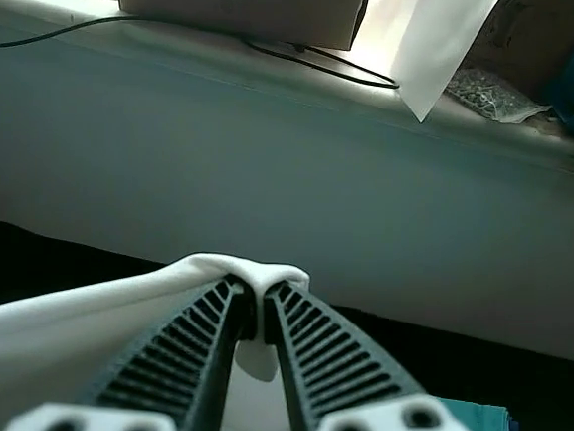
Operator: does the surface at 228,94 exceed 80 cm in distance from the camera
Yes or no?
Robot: no
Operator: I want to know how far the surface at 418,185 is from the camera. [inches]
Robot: I'd say 15.7 in.
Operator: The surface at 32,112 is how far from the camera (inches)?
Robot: Approximately 16.0 in.
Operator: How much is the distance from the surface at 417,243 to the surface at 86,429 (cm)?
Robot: Roughly 40.5 cm in a straight line.
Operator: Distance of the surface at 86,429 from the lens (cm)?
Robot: Maybe 7.2 cm.
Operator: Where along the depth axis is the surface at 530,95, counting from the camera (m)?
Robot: 0.365 m from the camera.
